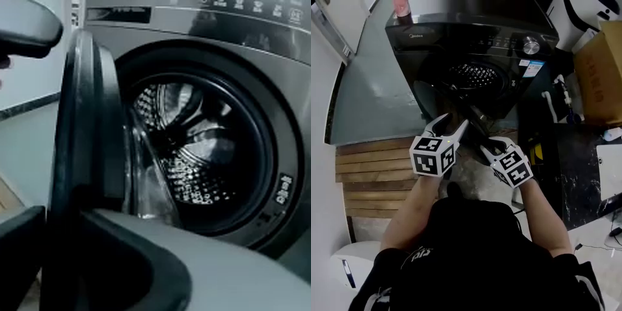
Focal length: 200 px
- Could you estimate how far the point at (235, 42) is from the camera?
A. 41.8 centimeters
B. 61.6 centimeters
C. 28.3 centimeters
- C
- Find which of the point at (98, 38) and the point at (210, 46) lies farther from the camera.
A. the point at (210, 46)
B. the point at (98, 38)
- B
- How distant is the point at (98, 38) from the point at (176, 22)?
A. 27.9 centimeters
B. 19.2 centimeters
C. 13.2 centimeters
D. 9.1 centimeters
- B
